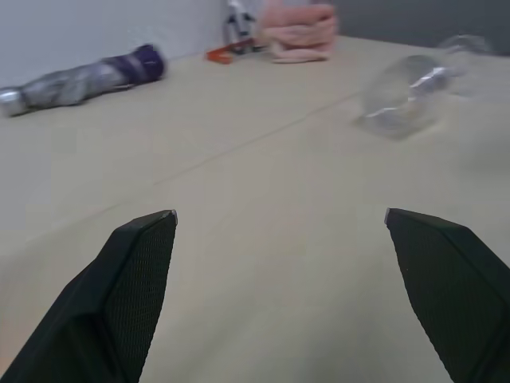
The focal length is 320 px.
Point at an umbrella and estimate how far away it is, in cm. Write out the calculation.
Pixel: (79, 79)
Edge pixels: (77, 66), (87, 99)
Size in pixels = sqrt((87 - 77)^2 + (99 - 66)^2) = 34 px
True size ≈ 4.7 cm
Distance from the camera = focal length * true size / size in pixels = 320 * 4.7 / 34 = 44.2 cm
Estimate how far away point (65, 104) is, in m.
0.434
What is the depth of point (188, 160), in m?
0.299
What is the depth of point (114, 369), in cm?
6.2
